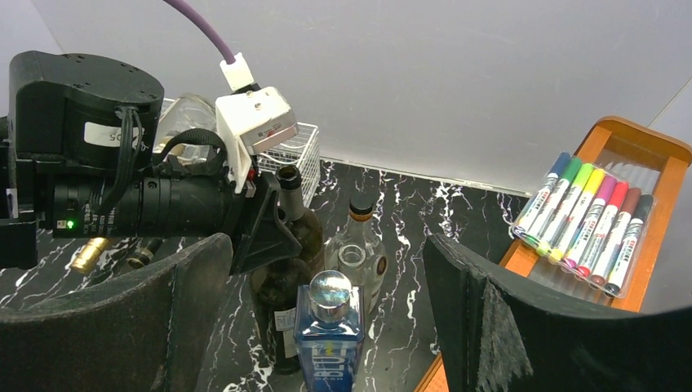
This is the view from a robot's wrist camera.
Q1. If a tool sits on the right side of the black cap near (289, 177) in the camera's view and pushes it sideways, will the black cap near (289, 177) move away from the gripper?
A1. yes

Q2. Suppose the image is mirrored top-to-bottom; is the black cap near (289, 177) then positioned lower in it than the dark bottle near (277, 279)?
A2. yes

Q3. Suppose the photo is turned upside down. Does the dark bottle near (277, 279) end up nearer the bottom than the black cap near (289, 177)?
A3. no

